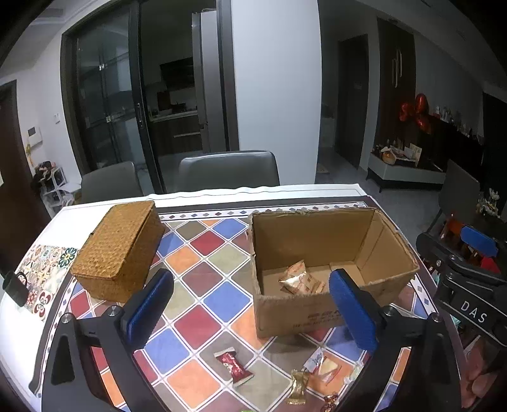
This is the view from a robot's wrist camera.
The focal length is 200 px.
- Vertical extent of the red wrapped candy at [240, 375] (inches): 0.8
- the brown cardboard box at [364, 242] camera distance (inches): 13.5
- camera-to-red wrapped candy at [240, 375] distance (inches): 8.4
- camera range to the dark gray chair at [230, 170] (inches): 27.2
